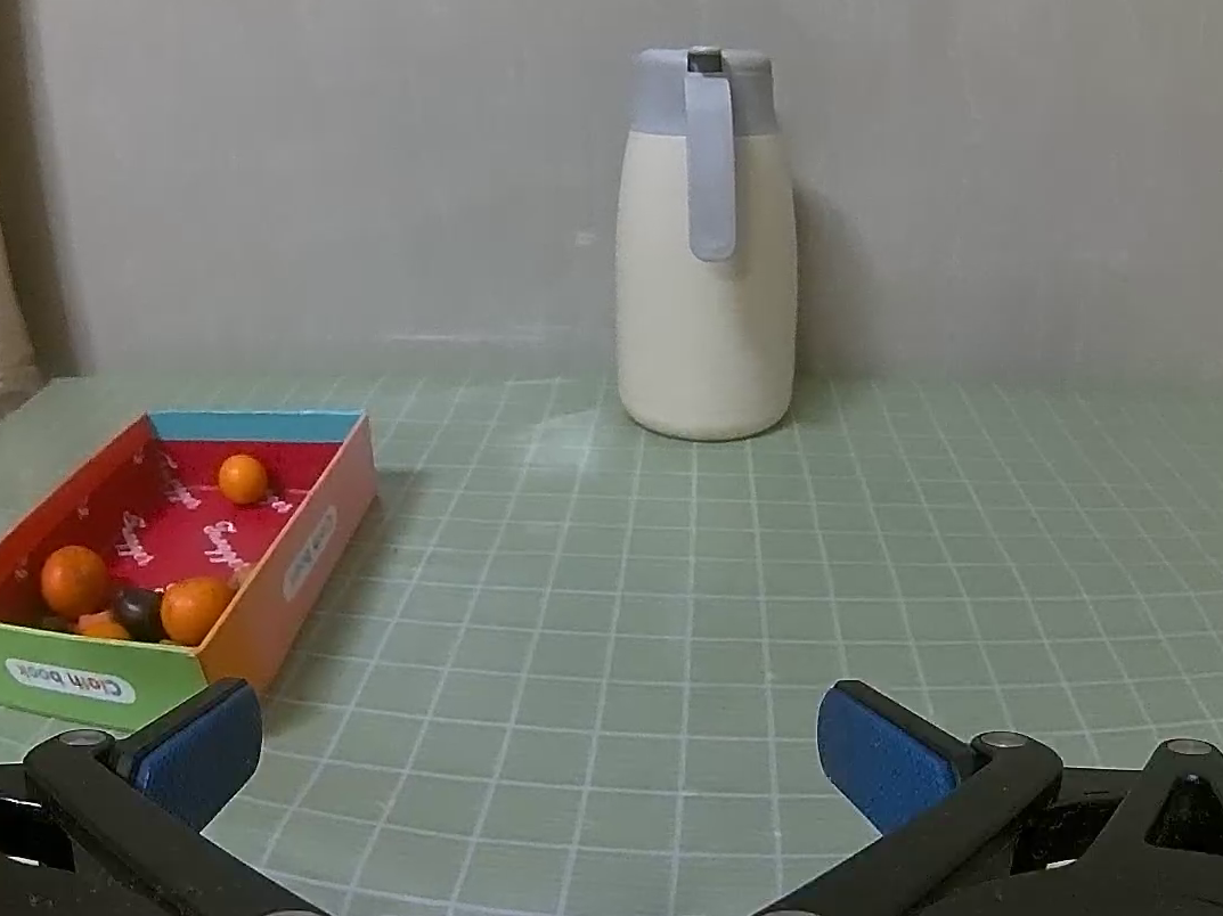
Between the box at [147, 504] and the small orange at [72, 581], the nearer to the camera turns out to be the small orange.
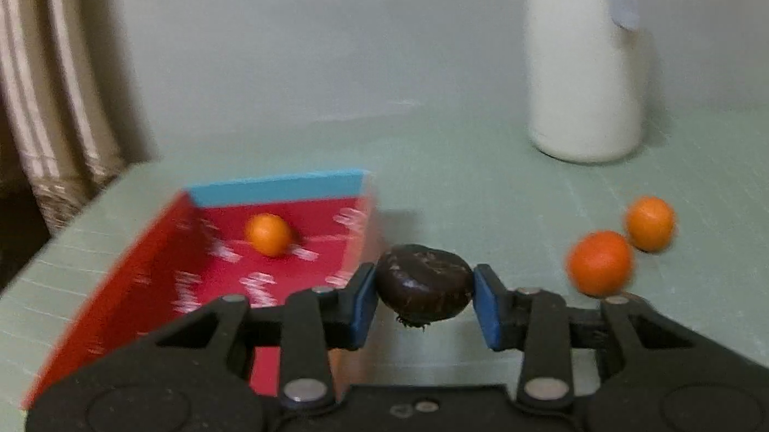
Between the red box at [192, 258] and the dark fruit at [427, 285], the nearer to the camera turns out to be the dark fruit.
